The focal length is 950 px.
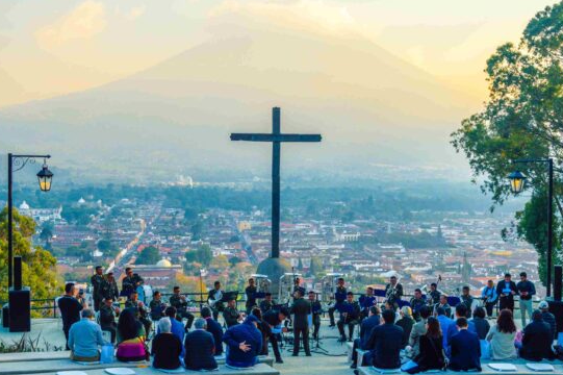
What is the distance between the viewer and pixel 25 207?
49.3m

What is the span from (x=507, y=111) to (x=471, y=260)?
128 ft

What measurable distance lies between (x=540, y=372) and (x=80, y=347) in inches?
303

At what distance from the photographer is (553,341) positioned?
725 inches

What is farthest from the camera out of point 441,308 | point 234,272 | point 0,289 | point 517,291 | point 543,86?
point 234,272

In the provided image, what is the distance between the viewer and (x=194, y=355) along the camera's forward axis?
51.6 feet

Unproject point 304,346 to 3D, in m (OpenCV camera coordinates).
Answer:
(0.52, 3.59, 21.36)

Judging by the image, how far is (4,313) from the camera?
22586 millimetres

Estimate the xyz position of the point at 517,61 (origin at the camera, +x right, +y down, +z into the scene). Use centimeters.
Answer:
(922, -489, 3693)

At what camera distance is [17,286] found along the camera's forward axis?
2220 centimetres

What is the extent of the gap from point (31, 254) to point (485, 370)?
3446cm

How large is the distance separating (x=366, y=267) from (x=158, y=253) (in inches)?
810

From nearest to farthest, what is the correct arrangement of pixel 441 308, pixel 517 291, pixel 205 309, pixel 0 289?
pixel 205 309 < pixel 441 308 < pixel 517 291 < pixel 0 289

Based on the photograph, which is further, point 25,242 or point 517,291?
point 25,242

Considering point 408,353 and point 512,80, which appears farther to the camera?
point 512,80

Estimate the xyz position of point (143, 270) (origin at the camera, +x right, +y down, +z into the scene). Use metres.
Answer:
(-7.38, 4.41, 50.39)

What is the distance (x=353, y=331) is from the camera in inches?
928

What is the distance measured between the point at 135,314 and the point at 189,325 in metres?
4.91

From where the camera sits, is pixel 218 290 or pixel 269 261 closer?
pixel 218 290

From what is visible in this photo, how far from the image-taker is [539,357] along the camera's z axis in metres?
16.4

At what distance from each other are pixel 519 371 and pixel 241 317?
7366 mm

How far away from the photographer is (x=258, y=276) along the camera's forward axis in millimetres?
25289

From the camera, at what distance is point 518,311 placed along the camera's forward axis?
30925mm
